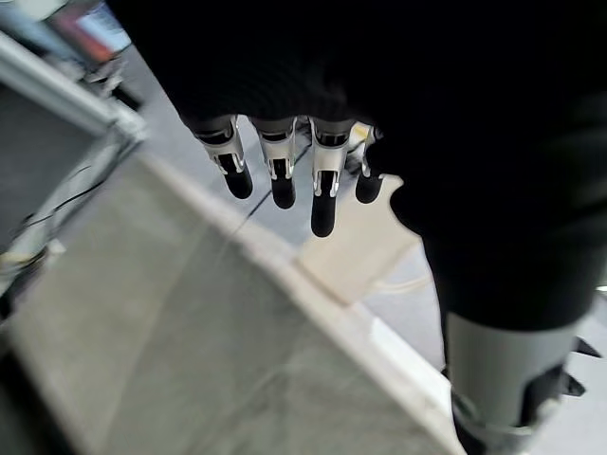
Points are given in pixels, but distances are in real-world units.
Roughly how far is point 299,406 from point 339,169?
0.14 meters

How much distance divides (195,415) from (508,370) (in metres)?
0.19

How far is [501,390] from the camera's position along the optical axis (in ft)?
0.22

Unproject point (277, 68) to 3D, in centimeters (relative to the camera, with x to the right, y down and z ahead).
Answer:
(-0.6, -3.6, 5.9)

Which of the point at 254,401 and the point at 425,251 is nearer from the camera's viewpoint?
the point at 425,251

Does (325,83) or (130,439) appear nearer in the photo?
(325,83)

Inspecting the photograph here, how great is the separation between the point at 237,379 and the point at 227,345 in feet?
0.07

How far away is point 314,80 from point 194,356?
0.19m

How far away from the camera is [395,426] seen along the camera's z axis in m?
0.16

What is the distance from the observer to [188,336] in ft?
0.66

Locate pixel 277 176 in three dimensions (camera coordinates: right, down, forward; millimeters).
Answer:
(-17, -39, 162)

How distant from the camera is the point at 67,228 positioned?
0.80 metres

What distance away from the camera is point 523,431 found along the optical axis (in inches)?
2.87

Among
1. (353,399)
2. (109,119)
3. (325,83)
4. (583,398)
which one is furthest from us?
(109,119)

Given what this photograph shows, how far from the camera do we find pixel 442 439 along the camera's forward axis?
15.8 centimetres

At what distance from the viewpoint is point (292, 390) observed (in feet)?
0.59

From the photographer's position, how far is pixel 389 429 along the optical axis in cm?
16.4

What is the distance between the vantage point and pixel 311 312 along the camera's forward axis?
188 millimetres

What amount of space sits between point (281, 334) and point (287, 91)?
0.15 meters

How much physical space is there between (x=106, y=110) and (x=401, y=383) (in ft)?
2.82

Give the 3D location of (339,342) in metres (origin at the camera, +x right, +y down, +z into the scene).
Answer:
(0.018, 0.058, 0.181)

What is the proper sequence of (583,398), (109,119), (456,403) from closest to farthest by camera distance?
(456,403) < (583,398) < (109,119)
